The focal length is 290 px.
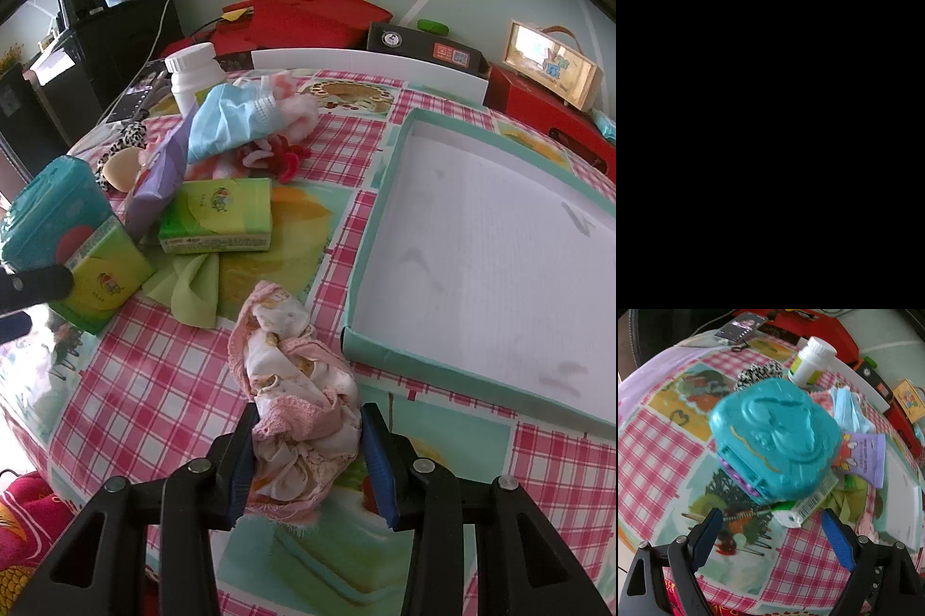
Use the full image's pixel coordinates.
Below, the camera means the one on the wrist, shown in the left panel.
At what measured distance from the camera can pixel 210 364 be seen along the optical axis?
0.142m

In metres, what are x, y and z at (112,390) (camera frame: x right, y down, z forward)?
(-0.114, 0.046, 0.136)

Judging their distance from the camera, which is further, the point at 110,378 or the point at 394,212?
the point at 394,212

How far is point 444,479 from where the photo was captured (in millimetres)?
64

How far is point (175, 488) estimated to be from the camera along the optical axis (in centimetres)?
5.9

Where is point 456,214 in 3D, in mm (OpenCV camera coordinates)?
(101, -67, 175)

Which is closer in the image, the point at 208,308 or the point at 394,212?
the point at 208,308

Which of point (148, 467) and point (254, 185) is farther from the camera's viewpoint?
point (254, 185)

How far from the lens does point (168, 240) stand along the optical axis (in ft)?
0.484

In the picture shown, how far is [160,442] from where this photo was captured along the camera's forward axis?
12.1 centimetres

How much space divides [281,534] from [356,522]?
34mm

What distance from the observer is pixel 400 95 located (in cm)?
28.1

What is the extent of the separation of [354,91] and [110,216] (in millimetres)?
313

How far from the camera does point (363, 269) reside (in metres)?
0.135

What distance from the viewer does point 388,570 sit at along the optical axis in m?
0.084

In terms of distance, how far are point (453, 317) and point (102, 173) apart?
302 millimetres

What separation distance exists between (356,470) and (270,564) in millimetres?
60
